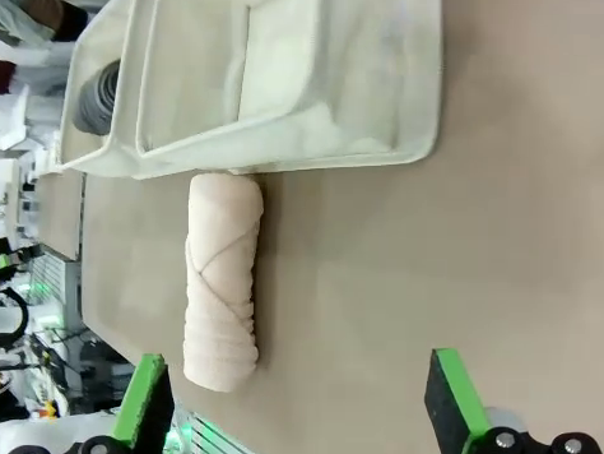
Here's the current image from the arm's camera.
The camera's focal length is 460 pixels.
What is the depth value of the spot at (145, 392) (mm)? Return JSON. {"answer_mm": 110}
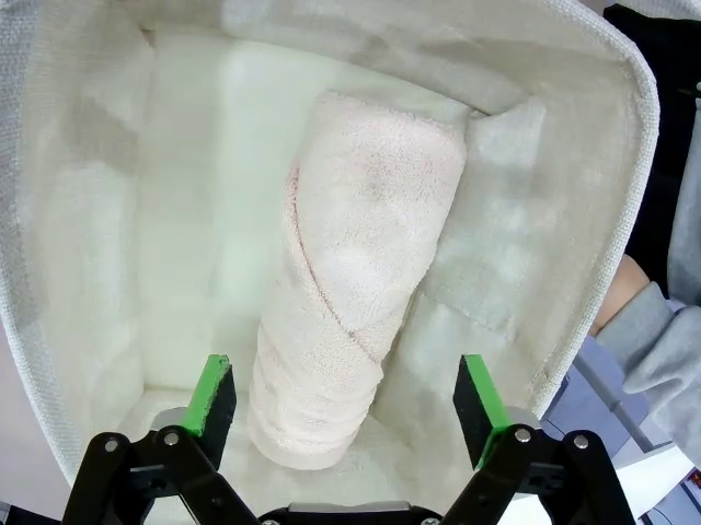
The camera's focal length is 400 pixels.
What is the depth value of the spot at (191, 208) (mm)? Return JSON. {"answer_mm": 210}
